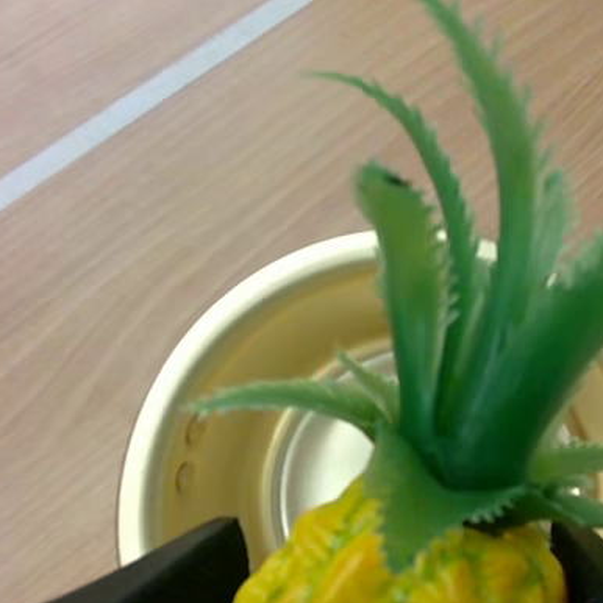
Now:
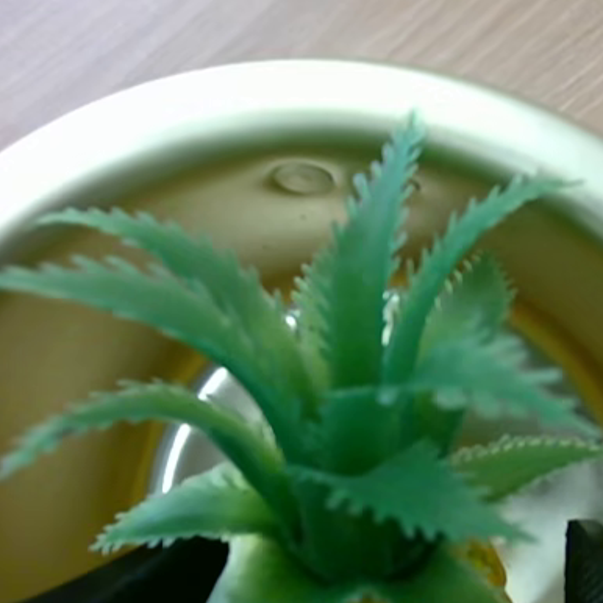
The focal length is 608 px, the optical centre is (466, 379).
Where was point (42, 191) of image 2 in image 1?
[282, 287]
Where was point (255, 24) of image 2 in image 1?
[341, 186]
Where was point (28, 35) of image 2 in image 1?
[201, 193]
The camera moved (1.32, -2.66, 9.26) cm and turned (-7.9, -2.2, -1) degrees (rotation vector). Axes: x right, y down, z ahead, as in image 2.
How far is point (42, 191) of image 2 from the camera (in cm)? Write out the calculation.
Match in image 1: (282, 287)
Lens distortion: small
Corrected for the turn = (282, 287) rotated by (7.9, 2.2, 1) degrees = (304, 197)
Disparity in x = 304 - 42 = 262 px
Pixels from centre = 304 - 466 = -162 px
Depth = (focal length * move right - pixels from centre * move ahead) / disparity = (608 * 1.32 - (-162) * 9.26) / 262 = (802.56 - (-1500.12)) / 262 = 2302.68 / 262 = 8.8 cm
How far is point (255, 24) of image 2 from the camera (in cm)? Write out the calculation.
Match in image 1: (341, 186)
Lens distortion: small
Corrected for the turn = (341, 186) rotated by (7.9, 2.2, 1) degrees = (363, 89)
Disparity in x = 363 - 255 = 108 px
Pixels from centre = 363 - 466 = -103 px
Depth = (focal length * move right - pixels from centre * move ahead) / disparity = (608 * 1.32 - (-103) * 9.26) / 108 = (802.56 - (-953.78)) / 108 = 1756.34 / 108 = 16.3 cm
